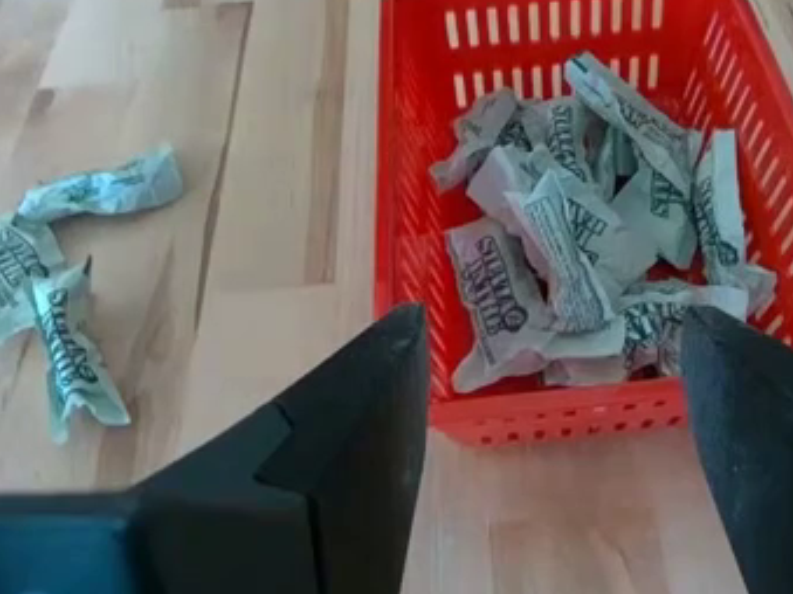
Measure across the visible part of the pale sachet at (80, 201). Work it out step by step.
Real size ~ 5.3 cm
Opposite edges: (27, 219), (178, 170)
Size in pixels = sqrt((178 - 27)**2 + (219 - 170)**2) = 159 px
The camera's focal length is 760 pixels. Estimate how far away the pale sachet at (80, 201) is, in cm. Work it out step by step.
Distance from the camera = focal length * real size / size in pixels = 760 * 5.3 / 159 = 25.3 cm
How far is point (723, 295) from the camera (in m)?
0.20
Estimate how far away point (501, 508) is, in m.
0.20
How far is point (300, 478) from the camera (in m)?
0.06
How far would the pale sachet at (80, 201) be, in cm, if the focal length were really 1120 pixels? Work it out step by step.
Distance from the camera = focal length * real size / size in pixels = 1120 * 5.3 / 159 = 37.3 cm
